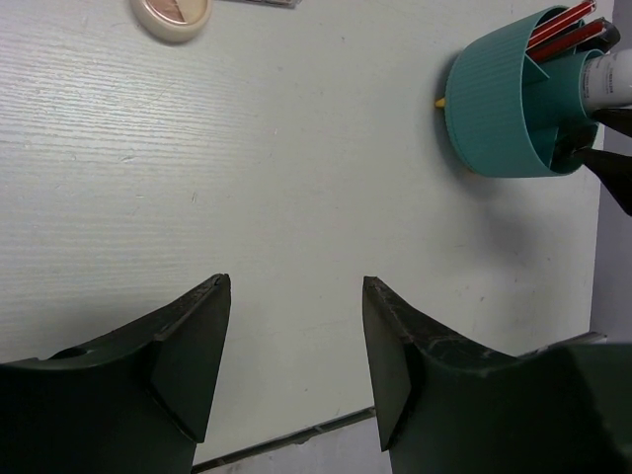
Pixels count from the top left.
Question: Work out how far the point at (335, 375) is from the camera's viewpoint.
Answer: 35.6cm

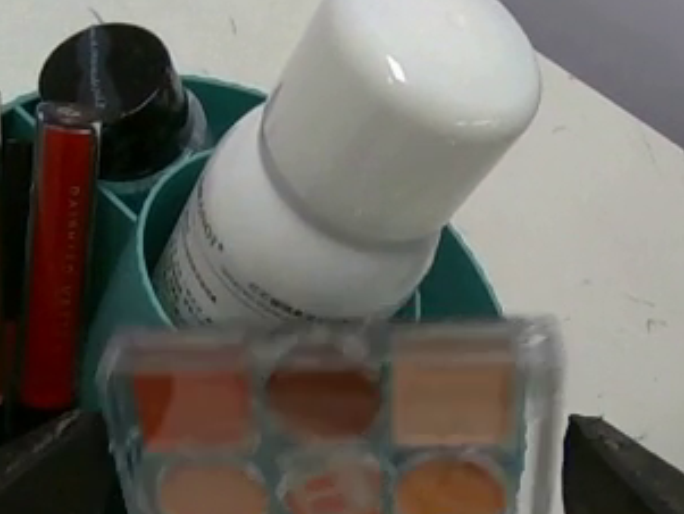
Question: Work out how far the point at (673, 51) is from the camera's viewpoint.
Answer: 53.6cm

